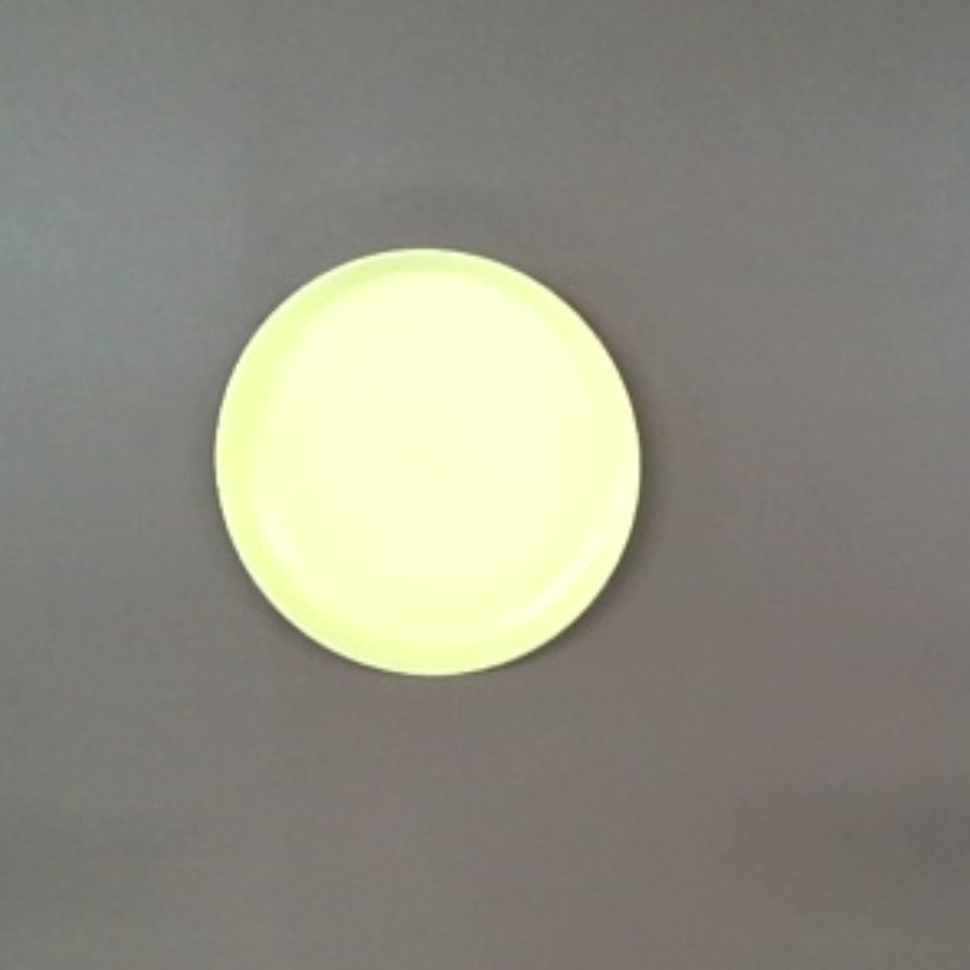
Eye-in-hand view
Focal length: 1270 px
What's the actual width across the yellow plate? The yellow plate: about 18 cm.
